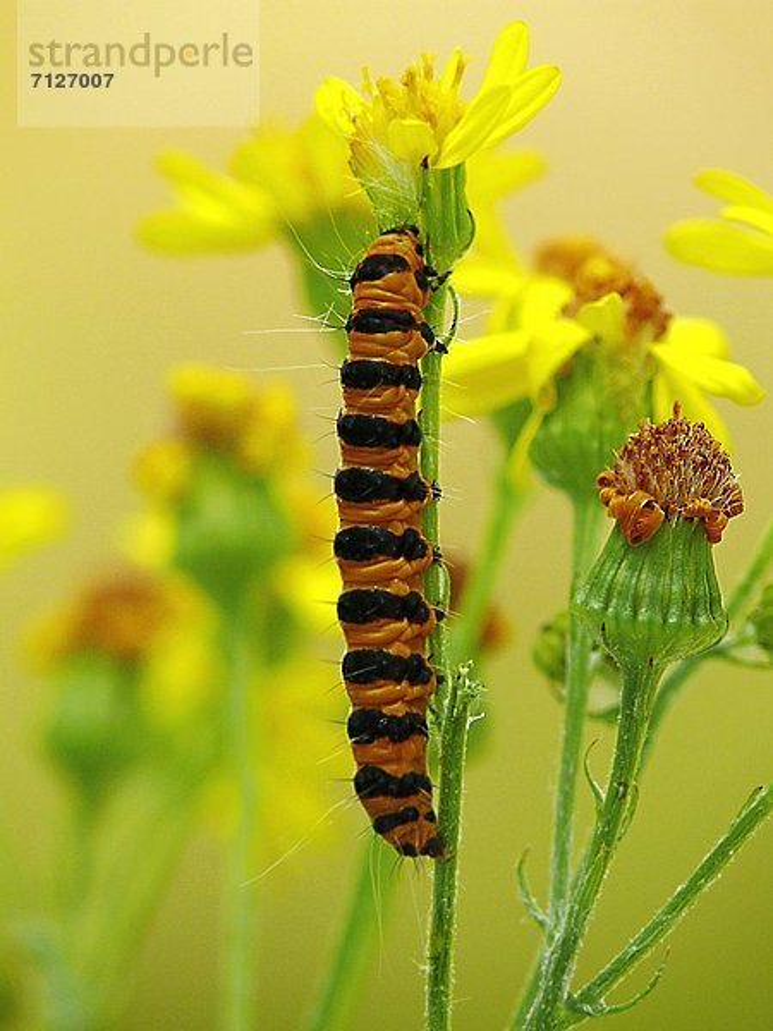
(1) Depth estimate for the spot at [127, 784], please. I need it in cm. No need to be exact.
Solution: 13 cm
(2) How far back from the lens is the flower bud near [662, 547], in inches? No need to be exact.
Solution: 3 in
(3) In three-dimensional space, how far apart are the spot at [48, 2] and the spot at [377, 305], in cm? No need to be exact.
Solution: 5 cm
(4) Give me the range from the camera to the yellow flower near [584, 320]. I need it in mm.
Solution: 101 mm
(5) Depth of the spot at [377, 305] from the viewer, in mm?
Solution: 91 mm
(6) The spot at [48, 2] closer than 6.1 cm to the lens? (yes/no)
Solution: No
